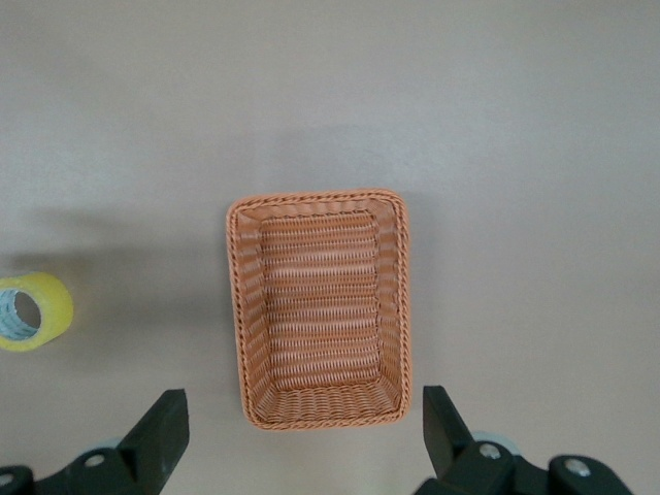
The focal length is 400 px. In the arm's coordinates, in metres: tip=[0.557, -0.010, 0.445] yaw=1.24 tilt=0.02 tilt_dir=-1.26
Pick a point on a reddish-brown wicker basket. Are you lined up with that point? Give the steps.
Reddish-brown wicker basket: pixel (320, 258)
Where the gripper would land: (328, 250)
Offset right in the image ≈ -0.013 m
Offset up in the image ≈ -0.012 m
Image right, in the arm's axes = (cos(yaw), sin(yaw)) = (cos(1.24), sin(1.24)) = (0.325, 0.946)
Image up, in the arm's axes = (-sin(yaw), cos(yaw)) = (-0.946, 0.325)
Move = offset right × image right + offset up × image up = -0.013 × (0.325, 0.946) + (-0.012) × (-0.946, 0.325) = (0.007, -0.016) m
Goal = tip + move = (0.557, -0.010) + (0.007, -0.016) = (0.564, -0.026) m
Distance to move = √(0.007² + (-0.016)²) = 0.017 m
Lined up (within 0.02 m)? 0.017 < 0.02, so yes
